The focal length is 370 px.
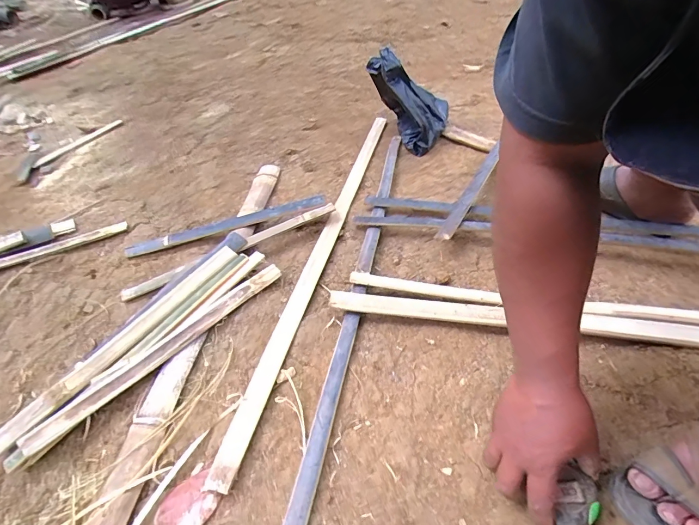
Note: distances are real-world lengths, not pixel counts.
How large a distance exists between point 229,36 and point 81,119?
0.790 meters

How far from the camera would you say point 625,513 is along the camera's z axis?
39.1 centimetres

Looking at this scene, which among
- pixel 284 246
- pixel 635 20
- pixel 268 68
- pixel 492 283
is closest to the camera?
pixel 635 20

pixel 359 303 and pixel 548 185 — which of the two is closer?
pixel 548 185

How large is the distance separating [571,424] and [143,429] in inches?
19.59

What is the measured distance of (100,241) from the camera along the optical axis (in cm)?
77.5

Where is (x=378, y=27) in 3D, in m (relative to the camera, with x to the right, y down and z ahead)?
(0.118, -0.974, 1.550)

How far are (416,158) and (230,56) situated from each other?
99.9 cm

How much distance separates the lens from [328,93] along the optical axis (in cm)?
111.9

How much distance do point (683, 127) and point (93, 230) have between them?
929 millimetres

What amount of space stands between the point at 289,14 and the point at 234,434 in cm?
193.2

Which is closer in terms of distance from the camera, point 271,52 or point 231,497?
point 231,497

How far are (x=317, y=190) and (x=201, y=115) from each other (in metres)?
0.517

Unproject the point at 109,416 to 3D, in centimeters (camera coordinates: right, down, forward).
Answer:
(-33.2, 21.4, 51.8)

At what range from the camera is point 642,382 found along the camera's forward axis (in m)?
0.486

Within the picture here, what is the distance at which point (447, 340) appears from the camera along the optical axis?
1.813 feet

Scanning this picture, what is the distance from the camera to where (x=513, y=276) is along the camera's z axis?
348mm

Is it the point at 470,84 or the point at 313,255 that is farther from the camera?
the point at 470,84

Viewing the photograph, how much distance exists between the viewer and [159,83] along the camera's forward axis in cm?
126.1

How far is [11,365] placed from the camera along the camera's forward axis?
0.587 meters

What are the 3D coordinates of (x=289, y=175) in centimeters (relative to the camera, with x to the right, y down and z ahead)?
(-13.8, -20.1, 86.6)

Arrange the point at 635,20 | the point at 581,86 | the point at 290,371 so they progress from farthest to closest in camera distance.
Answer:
the point at 290,371 → the point at 581,86 → the point at 635,20

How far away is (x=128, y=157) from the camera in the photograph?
100.8cm
